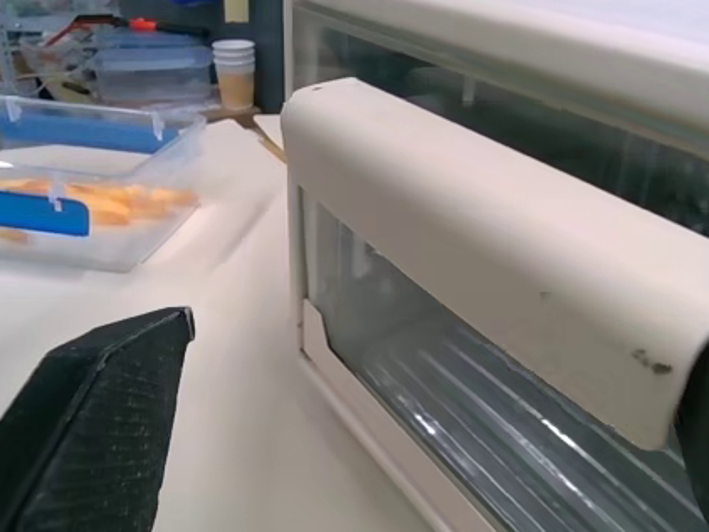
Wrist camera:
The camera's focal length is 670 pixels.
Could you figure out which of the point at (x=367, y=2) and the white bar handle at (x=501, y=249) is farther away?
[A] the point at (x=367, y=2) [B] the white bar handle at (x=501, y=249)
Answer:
[A] the point at (x=367, y=2)
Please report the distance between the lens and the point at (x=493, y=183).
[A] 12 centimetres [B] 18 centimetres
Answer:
[A] 12 centimetres
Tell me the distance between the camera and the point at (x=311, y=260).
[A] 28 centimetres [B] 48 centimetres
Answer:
[A] 28 centimetres
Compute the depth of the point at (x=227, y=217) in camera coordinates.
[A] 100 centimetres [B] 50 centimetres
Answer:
[B] 50 centimetres
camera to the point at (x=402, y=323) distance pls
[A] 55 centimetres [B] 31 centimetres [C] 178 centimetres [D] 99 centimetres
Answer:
[B] 31 centimetres
